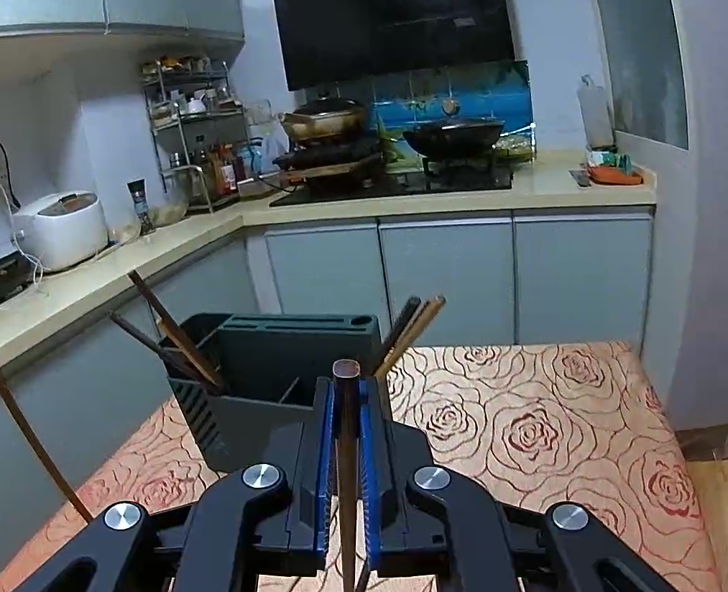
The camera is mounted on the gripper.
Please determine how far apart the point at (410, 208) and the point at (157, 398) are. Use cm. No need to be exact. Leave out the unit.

81

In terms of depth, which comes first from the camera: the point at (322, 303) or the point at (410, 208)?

point at (410, 208)

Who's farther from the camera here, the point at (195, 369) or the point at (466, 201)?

point at (466, 201)

